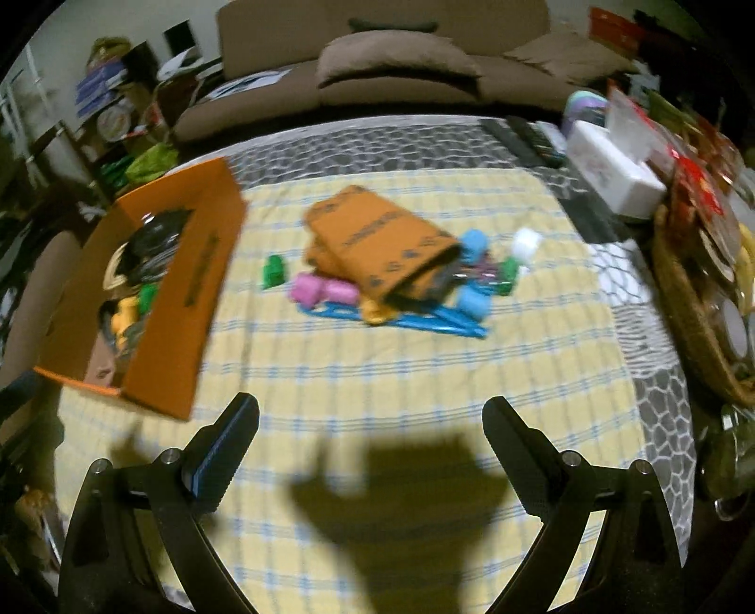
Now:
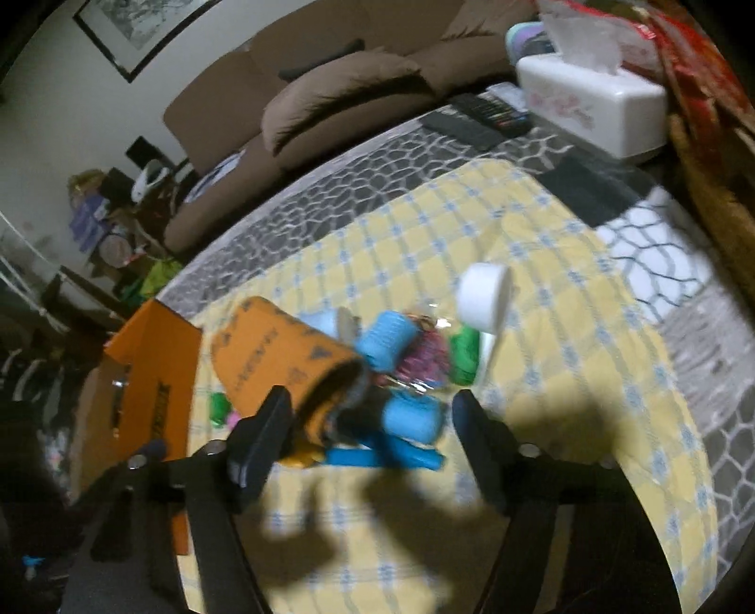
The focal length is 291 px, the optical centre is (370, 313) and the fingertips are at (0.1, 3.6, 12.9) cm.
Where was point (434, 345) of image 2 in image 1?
[491, 263]
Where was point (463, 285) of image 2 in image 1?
[517, 236]
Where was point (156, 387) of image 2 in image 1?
[208, 237]
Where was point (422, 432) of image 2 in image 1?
[480, 311]
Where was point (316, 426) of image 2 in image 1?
[423, 284]
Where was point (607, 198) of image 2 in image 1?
[598, 231]
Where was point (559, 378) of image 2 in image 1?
[554, 308]
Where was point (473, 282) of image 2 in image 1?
[524, 237]
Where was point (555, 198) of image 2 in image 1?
[566, 216]
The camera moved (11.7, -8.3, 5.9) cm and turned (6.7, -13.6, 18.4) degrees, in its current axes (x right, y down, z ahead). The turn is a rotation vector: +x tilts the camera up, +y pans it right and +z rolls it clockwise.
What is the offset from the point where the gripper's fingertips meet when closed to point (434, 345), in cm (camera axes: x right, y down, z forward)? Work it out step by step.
Same point in image 1: (491, 263)
Lens distortion: too large to triangulate
Depth by eye: about 17.3 cm
Right of the camera = (x - centre x) * depth / focal length = (434 - 370) * 17.3 / 291 = 3.8 cm
Down from the camera = (y - centre y) * depth / focal length = (345 - 313) * 17.3 / 291 = 1.9 cm
From the fingertips = (right, down, depth) - fingertips = (3.8, 1.9, 17.3) - (0.1, 3.6, 12.9) = (3.7, -1.7, 4.4) cm
Is that point where the fingertips would close? no
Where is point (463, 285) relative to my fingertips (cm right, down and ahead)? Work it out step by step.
Same point in image 1: (517, 236)
Lens distortion: too large to triangulate
Depth by eye: about 16.2 cm
Right of the camera: about 5.4 cm
Down from the camera: about -1.6 cm
From the fingertips = (right, down, depth) - fingertips = (5.4, -1.6, 16.2) - (0.1, 3.6, 12.9) = (5.3, -5.2, 3.3) cm
Is that point where the fingertips would close? no
